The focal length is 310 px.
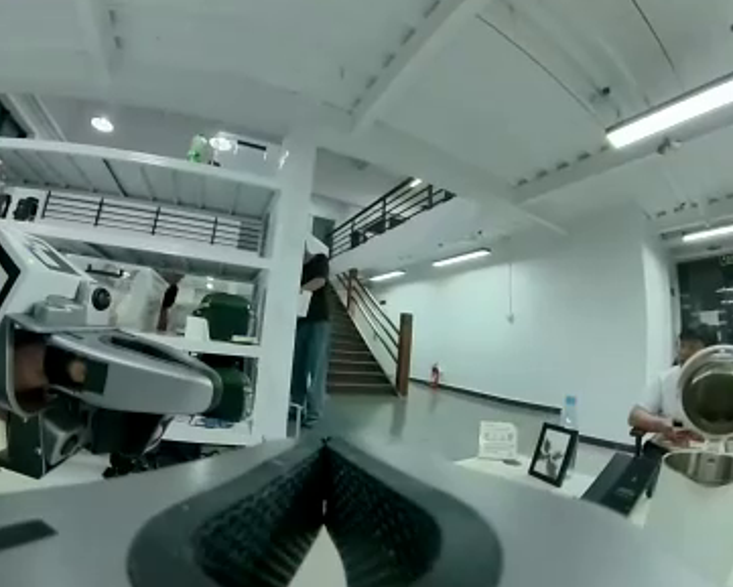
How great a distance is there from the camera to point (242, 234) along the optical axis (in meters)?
1.99

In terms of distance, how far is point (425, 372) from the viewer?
5.91m

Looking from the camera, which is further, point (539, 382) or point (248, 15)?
point (539, 382)

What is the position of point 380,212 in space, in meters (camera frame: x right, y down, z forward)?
(0.321, -1.752, 6.488)

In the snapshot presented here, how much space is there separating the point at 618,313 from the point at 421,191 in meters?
3.34

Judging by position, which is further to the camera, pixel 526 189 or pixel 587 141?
pixel 526 189

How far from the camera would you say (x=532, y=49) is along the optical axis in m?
1.51

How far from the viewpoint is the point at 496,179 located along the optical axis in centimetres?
311.5

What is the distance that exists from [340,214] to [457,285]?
14.062 ft

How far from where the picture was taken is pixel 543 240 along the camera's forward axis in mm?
4165

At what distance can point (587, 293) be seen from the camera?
11.549 feet

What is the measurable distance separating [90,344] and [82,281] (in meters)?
0.07

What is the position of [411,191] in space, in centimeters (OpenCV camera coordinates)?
(83.9, -186.0, 546.8)

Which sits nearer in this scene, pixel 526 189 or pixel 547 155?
pixel 547 155

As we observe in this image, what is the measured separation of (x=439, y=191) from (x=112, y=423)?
16.992ft

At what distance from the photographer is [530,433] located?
3069 mm

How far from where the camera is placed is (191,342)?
1.25m

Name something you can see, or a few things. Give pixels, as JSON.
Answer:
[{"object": "kettle", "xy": [709, 498]}]
